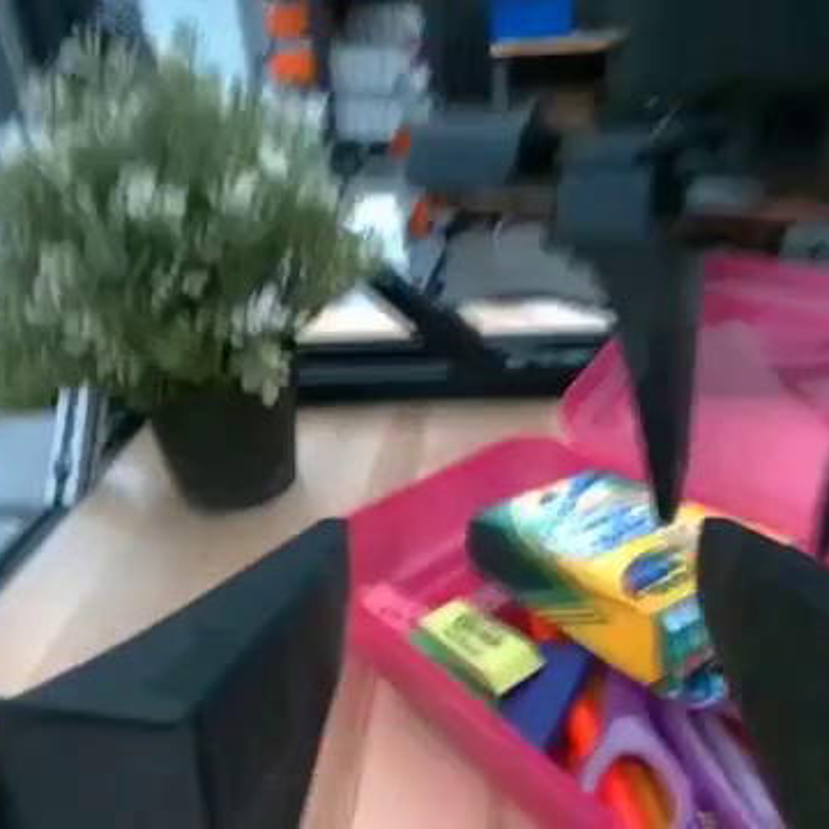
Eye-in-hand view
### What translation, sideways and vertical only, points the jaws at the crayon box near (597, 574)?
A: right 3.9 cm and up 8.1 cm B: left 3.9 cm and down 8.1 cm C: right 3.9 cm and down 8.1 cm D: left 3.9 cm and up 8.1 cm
C

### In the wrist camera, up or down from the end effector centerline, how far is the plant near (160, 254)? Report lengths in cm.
Up 1.3 cm

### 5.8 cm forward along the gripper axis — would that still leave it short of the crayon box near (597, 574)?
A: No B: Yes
B

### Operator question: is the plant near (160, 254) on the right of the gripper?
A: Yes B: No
B

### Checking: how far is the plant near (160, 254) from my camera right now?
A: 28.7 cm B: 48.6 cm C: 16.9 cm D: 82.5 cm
A

